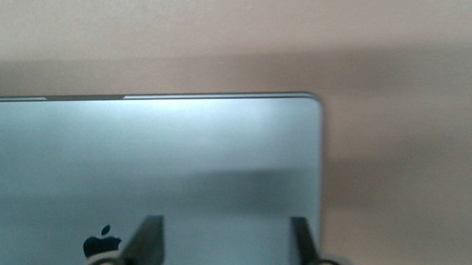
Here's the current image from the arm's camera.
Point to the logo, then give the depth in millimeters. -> (x=102, y=242), 258 mm
